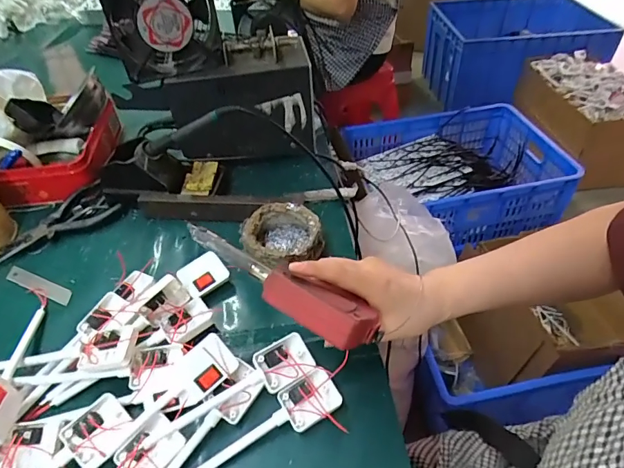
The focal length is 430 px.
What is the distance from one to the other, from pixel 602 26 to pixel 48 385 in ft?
6.906

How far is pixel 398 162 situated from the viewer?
50.31 inches

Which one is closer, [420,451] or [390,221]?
[420,451]

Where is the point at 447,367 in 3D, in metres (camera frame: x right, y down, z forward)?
(0.345, 0.339, 1.080)

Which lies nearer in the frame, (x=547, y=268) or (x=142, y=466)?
(x=142, y=466)

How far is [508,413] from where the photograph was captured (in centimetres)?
88.8

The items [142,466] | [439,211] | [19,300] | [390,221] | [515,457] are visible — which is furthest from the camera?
[439,211]

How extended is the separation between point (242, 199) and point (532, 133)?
3.509 ft

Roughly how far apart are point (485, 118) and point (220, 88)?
1090mm

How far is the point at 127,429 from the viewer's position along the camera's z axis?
0.350 m

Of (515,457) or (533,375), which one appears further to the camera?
(533,375)

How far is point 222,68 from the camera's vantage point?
52.4 centimetres

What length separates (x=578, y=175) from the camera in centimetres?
110.7

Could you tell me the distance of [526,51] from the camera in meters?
1.860

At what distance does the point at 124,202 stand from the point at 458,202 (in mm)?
795

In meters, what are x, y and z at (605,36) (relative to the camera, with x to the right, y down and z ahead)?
(1.135, -0.761, 1.649)

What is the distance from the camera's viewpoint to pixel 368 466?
1.117 feet

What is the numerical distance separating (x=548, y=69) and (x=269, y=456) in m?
1.786

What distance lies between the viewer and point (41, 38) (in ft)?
3.642

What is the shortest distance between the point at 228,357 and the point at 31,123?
0.405 metres

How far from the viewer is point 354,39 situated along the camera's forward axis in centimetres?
117.0

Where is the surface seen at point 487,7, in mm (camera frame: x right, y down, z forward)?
(812, -1047, 1979)

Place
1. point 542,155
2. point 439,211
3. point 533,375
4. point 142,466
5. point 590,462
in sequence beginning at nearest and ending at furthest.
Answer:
1. point 590,462
2. point 142,466
3. point 533,375
4. point 439,211
5. point 542,155
